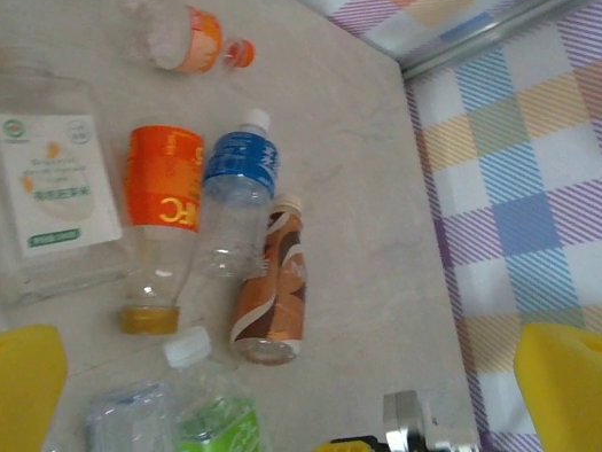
Q1. In the camera image, which side of the orange-labelled bottle located at (163, 205), left or right, is the one farther from the gripper? Return JSON.
A1. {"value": "left"}

Q2. Which direction, right or left, should a viewer glance to move from the brown-labelled bottle located at (270, 297) over to the orange-labelled bottle located at (163, 205) in this picture? Return JSON.
A2. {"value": "left"}

Q3. With respect to the blue-labelled bottle located at (237, 171), does a rightward slide of the gripper in the camera image move it toward it or away from it? Return JSON.
A3. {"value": "away from it"}

Q4. Would moving the gripper left in the camera's view bring it closer to the blue-labelled bottle located at (237, 171)? Return JSON.
A4. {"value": "yes"}

